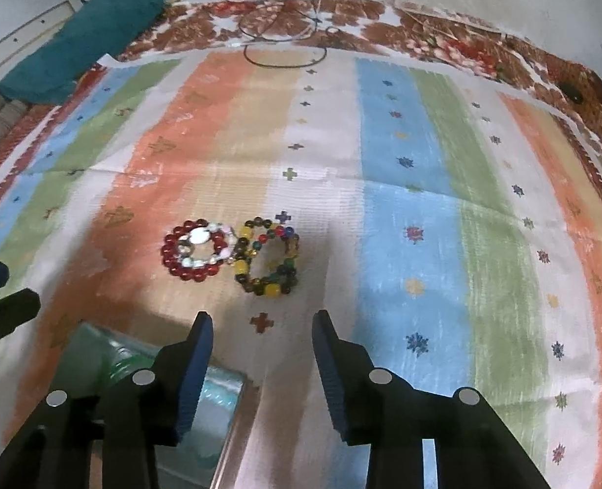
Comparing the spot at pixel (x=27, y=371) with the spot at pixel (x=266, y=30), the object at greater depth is the spot at pixel (x=266, y=30).
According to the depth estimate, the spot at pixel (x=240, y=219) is 0.313m from the camera.
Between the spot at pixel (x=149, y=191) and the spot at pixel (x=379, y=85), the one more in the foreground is the spot at pixel (x=149, y=191).
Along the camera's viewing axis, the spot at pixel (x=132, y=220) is 0.307m out.
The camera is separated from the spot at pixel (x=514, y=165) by 0.383m.
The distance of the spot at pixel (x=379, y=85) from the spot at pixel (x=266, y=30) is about 0.366m.
